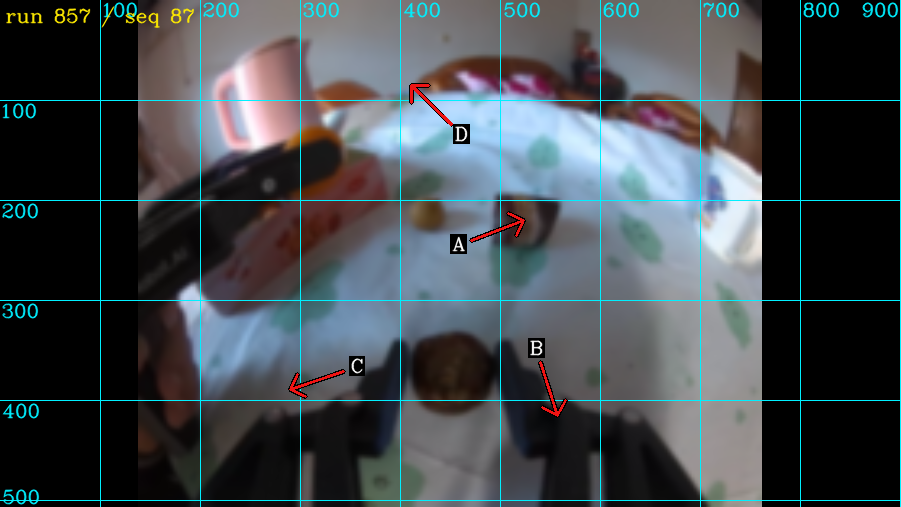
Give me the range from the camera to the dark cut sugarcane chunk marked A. 6.6 inches.
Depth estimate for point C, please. 4.6 inches.
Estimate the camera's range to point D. 91.9 inches.
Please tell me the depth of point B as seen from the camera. 2.5 inches.
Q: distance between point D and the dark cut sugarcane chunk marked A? 110.0 inches.
